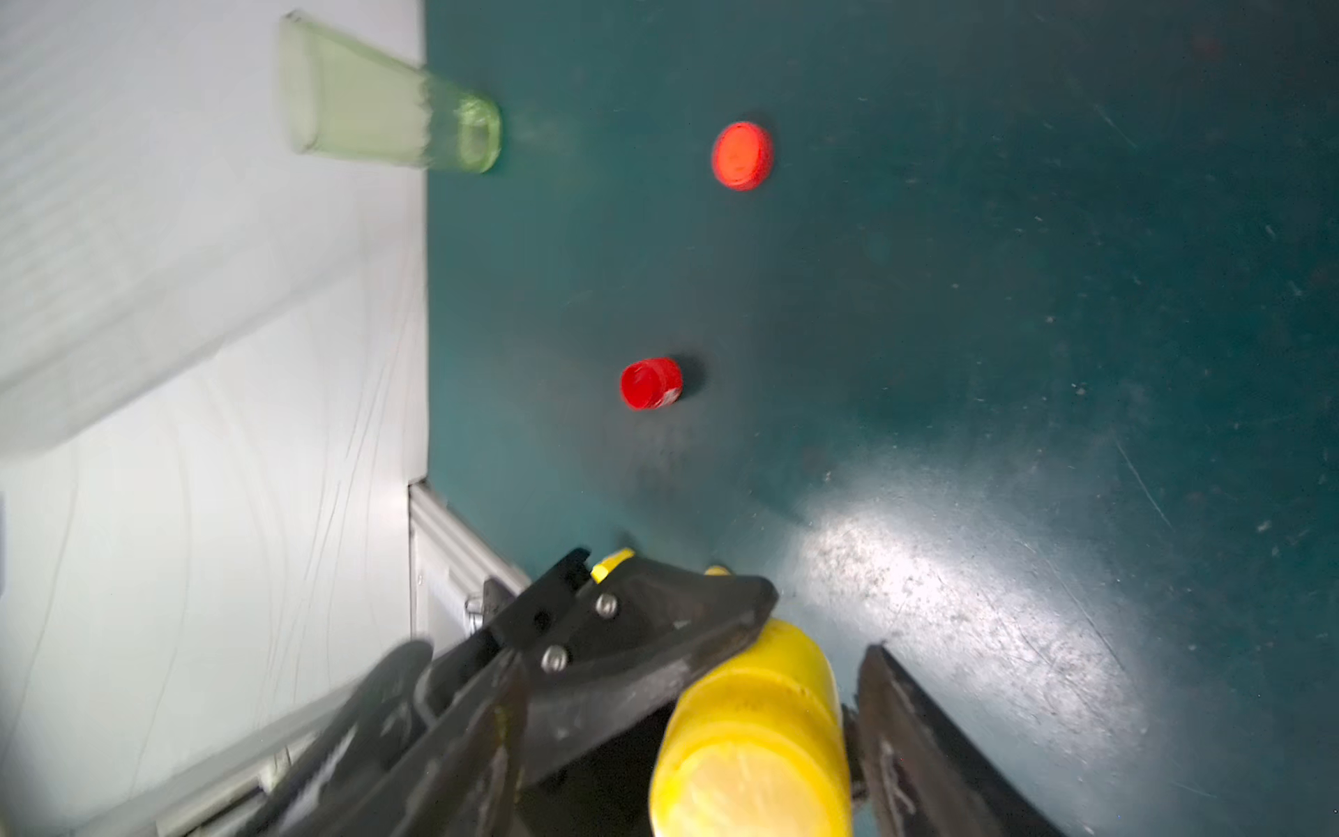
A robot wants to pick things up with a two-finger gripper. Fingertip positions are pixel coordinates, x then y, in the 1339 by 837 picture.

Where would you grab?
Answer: [[728, 205], [767, 109]]

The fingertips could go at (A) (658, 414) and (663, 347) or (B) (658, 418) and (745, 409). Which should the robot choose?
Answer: A

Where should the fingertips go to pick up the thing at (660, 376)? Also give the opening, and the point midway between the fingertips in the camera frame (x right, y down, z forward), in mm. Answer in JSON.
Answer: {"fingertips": [[656, 344], [667, 418]], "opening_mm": 52, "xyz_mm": [-14, -19, 345]}

